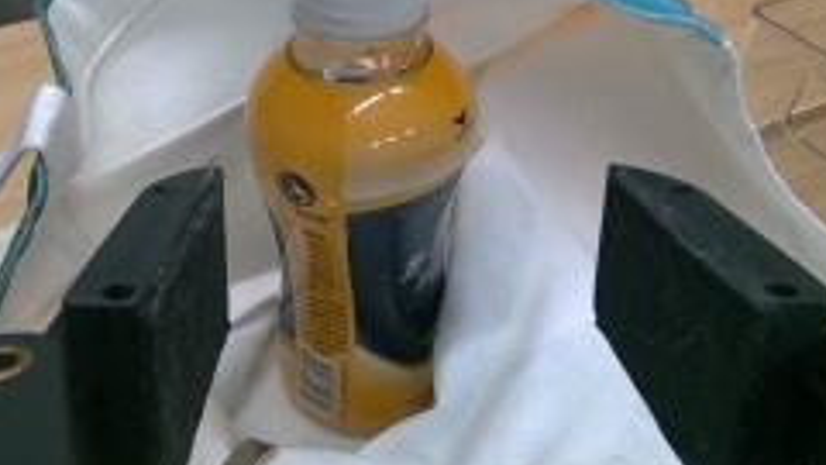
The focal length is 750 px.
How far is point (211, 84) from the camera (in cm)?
26.7
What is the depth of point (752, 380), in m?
0.069
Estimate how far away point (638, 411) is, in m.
0.228
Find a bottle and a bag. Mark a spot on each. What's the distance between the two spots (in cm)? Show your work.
Bottle: at (359, 160), depth ≈ 17.6 cm
Bag: at (573, 335), depth ≈ 23.1 cm
Offset across the image ≈ 8.6 cm
Depth offset = 23.1 − 17.6 = 5.5 cm
Total distance = √(offset across the image² + depth offset²) = √(8.6² + 5.5²) = 10.2 cm
